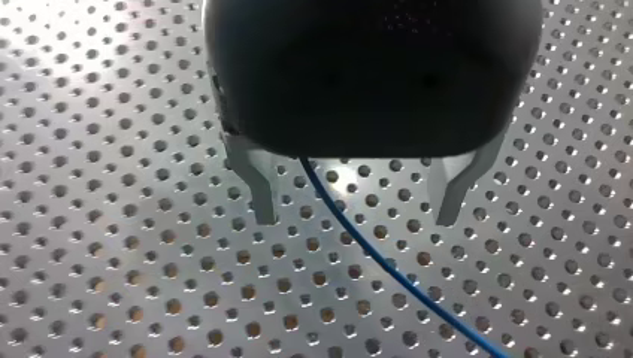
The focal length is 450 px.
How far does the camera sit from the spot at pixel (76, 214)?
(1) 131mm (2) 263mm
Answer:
2
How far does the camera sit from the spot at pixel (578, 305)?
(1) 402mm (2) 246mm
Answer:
2
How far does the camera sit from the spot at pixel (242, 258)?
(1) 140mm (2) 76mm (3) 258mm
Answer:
3
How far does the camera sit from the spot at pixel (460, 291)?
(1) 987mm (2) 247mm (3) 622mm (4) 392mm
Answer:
2
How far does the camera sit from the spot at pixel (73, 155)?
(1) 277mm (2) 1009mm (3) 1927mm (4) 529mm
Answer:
1
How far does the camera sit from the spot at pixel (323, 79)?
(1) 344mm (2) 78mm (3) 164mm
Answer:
2
